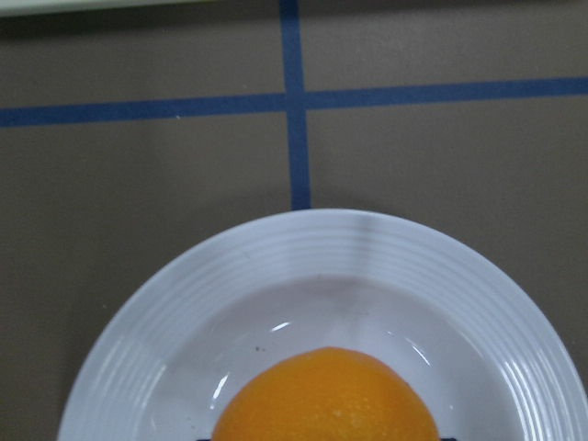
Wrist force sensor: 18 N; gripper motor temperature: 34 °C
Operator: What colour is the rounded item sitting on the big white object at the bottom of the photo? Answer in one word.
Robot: Orange
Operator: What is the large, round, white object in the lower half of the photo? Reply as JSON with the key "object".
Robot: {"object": "plate"}
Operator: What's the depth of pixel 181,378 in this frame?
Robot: That's 7.3 in.
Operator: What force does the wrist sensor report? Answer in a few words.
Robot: 18 N
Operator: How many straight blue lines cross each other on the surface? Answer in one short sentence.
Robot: There are two blue lines.
